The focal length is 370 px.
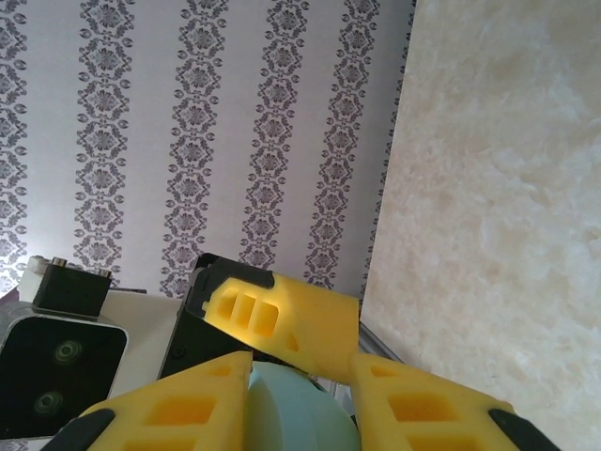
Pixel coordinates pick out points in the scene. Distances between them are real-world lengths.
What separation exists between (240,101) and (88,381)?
565mm

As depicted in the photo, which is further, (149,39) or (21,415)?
(149,39)

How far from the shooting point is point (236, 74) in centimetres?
62.0

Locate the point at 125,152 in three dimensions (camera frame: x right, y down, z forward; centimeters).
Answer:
(-28.3, -12.4, 59.2)

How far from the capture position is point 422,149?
1.905 feet

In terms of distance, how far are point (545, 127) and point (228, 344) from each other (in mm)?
400

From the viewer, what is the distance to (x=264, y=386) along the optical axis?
0.09m

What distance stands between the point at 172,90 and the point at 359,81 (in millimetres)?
337

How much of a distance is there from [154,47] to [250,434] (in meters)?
0.63

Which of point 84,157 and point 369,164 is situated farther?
point 369,164

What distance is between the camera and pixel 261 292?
5.14 inches

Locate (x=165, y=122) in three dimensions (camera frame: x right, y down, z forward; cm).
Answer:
(-22.1, -17.5, 60.1)

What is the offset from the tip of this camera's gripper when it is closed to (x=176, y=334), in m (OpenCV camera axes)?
(-0.056, 0.011, 0.069)

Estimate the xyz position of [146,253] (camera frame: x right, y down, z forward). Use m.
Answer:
(-0.266, 0.041, 0.638)

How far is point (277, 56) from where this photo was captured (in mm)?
635

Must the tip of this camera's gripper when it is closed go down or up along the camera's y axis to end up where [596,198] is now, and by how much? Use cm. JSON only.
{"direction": "up", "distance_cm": 6.4}

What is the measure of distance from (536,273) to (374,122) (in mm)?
433

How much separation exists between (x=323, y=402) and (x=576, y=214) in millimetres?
374

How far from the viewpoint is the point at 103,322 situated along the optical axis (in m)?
0.14

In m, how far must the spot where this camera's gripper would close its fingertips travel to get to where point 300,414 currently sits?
0.01

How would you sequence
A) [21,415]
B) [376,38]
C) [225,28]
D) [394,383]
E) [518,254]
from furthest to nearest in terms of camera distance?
[376,38]
[225,28]
[518,254]
[21,415]
[394,383]

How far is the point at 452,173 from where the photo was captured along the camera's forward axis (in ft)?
1.69

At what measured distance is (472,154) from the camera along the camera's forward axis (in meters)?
0.48

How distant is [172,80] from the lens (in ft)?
1.94

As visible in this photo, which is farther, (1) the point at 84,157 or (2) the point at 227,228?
(2) the point at 227,228

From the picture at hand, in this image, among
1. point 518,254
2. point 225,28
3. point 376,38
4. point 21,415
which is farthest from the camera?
point 376,38

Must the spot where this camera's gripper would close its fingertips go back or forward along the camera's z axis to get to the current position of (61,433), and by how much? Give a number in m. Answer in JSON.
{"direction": "back", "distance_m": 0.036}
